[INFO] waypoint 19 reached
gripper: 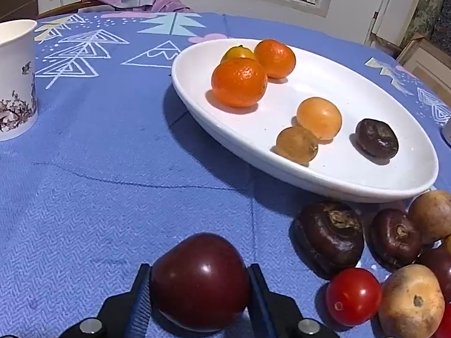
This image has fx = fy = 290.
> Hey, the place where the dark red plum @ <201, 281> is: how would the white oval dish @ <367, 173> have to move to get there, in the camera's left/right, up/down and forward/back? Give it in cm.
left 13.6 / down 5.0 / back 10.6
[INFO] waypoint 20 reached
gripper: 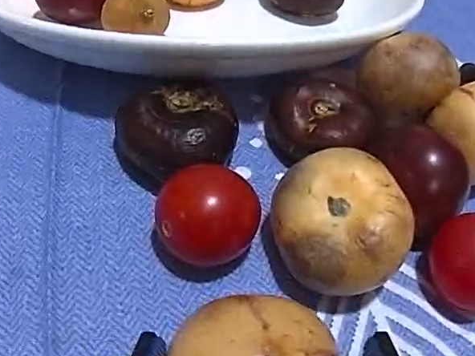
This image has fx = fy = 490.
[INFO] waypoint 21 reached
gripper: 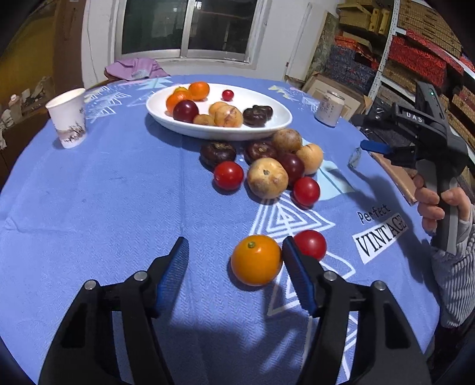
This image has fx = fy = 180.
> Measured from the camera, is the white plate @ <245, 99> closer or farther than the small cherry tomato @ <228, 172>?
farther
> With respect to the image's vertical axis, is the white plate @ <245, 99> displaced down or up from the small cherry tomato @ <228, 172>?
up
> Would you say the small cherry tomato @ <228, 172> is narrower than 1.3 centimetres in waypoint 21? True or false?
false
